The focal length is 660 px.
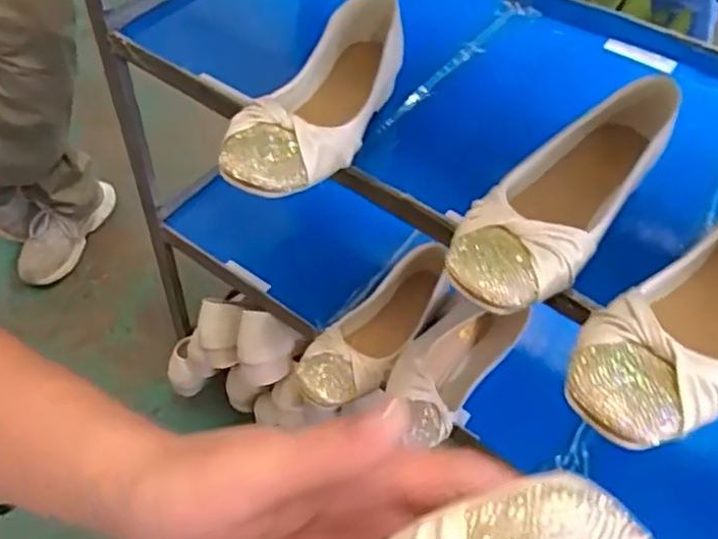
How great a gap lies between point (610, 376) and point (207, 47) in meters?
0.654

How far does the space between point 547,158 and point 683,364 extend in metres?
0.195

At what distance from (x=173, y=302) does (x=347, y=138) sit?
1.662 ft

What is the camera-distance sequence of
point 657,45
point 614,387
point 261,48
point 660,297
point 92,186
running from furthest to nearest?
point 92,186, point 261,48, point 657,45, point 660,297, point 614,387

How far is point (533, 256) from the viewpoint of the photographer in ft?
1.416

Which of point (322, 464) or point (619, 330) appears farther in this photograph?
point (619, 330)

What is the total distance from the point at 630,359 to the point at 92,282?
108.1cm

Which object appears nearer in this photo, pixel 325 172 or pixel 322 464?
pixel 322 464

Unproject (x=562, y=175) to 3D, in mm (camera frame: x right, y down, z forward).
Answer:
(163, -76, 538)

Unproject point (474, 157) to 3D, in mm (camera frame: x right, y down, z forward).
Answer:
(109, -107, 632)

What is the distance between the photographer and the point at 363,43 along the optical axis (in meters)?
0.600

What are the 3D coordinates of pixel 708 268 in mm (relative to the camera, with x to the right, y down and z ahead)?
(244, -2, 477)

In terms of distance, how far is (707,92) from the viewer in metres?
0.660

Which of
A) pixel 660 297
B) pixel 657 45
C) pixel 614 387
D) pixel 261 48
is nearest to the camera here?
pixel 614 387

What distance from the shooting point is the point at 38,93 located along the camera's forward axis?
0.891 m

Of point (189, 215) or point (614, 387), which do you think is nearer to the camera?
point (614, 387)

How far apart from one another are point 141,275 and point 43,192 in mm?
238

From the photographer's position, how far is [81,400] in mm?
297

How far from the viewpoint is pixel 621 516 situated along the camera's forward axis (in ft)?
0.622

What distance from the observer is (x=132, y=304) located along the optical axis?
1.236 m

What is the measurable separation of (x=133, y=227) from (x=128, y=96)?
0.681 m

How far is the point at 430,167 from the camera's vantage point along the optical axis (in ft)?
1.986

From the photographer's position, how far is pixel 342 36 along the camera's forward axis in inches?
22.72
